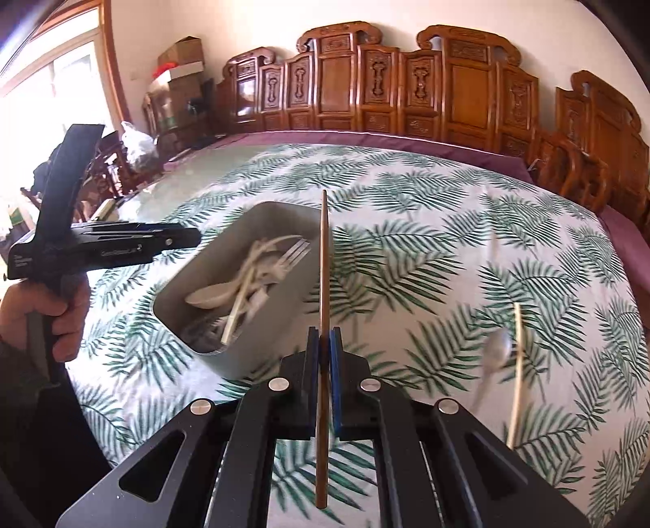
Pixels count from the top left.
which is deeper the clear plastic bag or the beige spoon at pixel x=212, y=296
clear plastic bag
